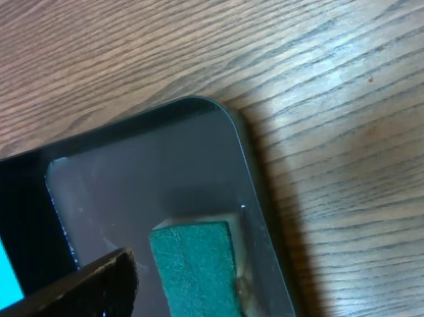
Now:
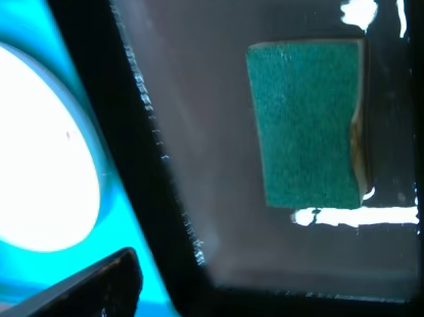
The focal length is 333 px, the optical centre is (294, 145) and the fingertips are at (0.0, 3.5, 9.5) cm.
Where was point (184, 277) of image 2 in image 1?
out of view
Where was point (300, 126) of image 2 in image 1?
[199, 285]
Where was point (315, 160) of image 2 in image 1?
[214, 311]
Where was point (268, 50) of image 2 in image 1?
[164, 232]
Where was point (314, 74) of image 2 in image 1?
[200, 246]
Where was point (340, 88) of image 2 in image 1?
[219, 255]
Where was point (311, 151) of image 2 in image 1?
[210, 304]
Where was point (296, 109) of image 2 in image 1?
[193, 273]
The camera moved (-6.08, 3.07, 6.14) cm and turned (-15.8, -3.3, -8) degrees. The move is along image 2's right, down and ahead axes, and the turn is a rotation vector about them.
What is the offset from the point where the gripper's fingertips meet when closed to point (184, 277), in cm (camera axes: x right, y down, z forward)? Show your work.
In image 1: out of view, so can't triangulate
Depth by eye ≈ 26.0 cm
Right of the camera ≈ -8.7 cm
Down from the camera ≈ 10.5 cm
Offset = (right, down, depth) − fingertips = (-8.7, 10.5, 26.0) − (0.0, 3.5, 9.5) = (-8.7, 7.0, 16.5) cm
Would closing now pinch that exact spot? no
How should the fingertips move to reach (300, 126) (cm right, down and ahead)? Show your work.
In image 1: (199, 285)
Lens distortion: small
With the camera's turn undone = (199, 285) rotated by (15.8, 3.3, 8) degrees = (214, 173)
Parallax in x = 214 − 300 = -86 px
Pixels from centre = 214 − 294 = -80 px
Depth = (focal length × move right − pixels from centre × move ahead) / parallax = (333 × (-6.08) − (-80) × 6.14) / (-86) = (-2024.64 − (-491.2)) / (-86) = -1533.44 / (-86) = 17.8 cm
Right of the camera = (x − centre x) × depth / focal length = (300 − 294) × 17.8 / 333 = 0.3 cm
Down from the camera = (y − centre y) × depth / focal length = (126 − 145) × 17.8 / 333 = -1.0 cm
Offset = (right, down, depth) − fingertips = (0.3, -1.0, 17.8) − (0.0, 3.5, 9.5) = (0.3, -4.5, 8.3) cm
Would closing now pinch that exact spot? no
